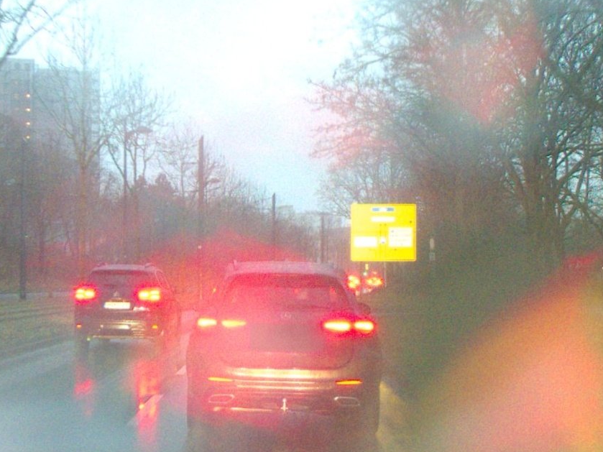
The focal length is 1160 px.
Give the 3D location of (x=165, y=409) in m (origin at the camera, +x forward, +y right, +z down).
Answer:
(9.96, -1.17, 1.51)

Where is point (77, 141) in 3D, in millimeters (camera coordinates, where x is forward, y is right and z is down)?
(33478, -6481, -2313)

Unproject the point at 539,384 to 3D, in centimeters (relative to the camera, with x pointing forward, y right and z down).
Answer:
(1479, 303, 192)

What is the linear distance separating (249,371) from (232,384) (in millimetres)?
182

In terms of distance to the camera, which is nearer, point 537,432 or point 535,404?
point 537,432

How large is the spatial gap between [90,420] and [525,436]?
369 centimetres

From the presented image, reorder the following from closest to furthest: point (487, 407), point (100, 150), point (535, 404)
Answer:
point (487, 407) → point (535, 404) → point (100, 150)

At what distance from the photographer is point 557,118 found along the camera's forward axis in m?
25.5

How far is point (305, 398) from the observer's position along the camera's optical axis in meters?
10.1

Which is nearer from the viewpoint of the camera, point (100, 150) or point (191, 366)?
point (191, 366)

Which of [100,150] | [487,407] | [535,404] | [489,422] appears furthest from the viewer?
[100,150]

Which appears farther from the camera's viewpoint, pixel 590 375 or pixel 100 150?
pixel 100 150

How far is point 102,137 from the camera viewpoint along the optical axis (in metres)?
32.1

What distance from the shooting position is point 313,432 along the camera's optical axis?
394 inches

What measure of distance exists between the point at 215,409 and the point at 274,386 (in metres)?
0.53

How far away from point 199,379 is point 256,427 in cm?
64

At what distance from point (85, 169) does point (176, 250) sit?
24.0 meters

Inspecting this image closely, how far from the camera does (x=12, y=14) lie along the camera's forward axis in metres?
22.0

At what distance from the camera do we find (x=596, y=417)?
11.1m

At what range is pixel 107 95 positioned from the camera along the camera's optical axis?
34078mm

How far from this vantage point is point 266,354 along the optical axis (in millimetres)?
10092

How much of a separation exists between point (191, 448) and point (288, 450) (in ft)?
2.76

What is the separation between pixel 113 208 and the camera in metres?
22.0
